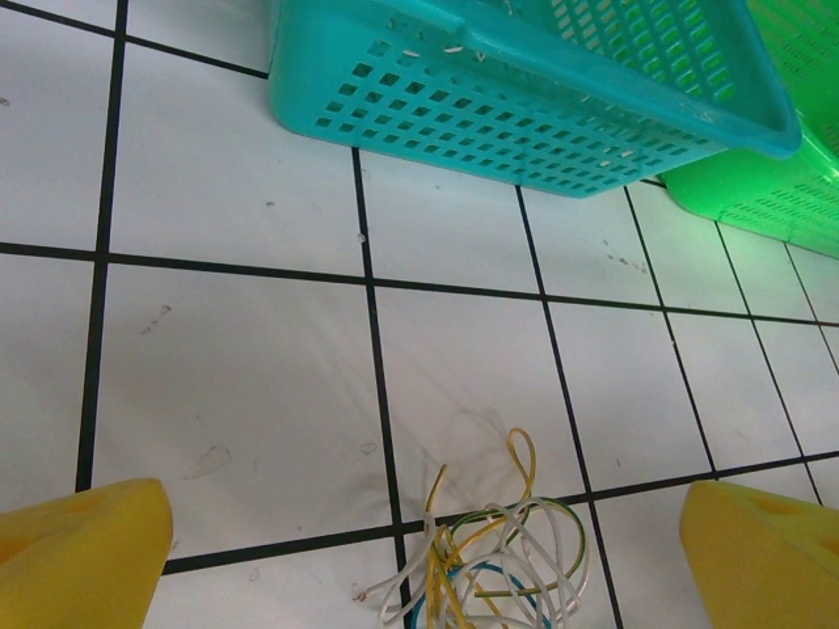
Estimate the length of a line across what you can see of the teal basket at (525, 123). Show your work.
Real size ≈ 24.5 cm
Opposite edges: (269, 98), (789, 98)
Size in the image = 789 - 269 = 520 px
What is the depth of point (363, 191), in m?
0.239
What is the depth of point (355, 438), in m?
0.195
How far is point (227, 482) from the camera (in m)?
0.168
